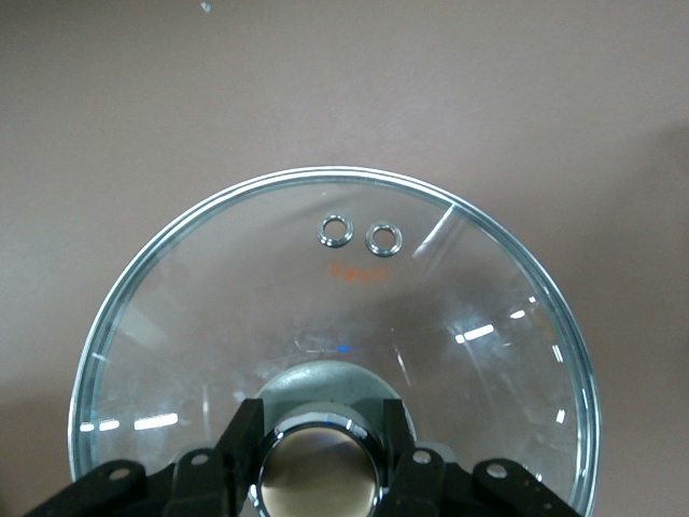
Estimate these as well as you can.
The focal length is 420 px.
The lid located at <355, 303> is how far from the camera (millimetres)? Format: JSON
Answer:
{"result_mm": 284}
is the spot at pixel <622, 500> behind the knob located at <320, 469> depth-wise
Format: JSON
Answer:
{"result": true}
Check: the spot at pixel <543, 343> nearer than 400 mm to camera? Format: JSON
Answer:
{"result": true}
